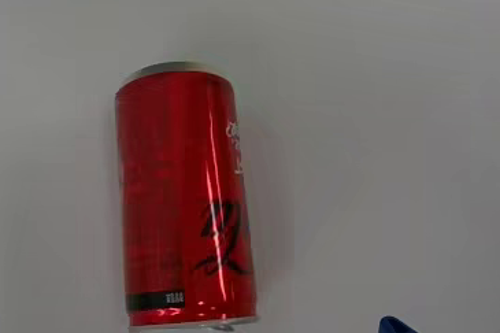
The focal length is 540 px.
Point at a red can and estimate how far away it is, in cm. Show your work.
Position in the image: (185, 226)
Opposite edges: (178, 63), (192, 327)
Size in the image = √((192 - 178)² + (327 - 63)²) = 264 px
Real size ≈ 10.3 cm
Depth = focal length × real size / size in the image = 540 × 10.3 / 264 = 21.1 cm
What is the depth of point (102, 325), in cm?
23.8
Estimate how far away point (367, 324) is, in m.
0.233
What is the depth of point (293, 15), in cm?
26.9
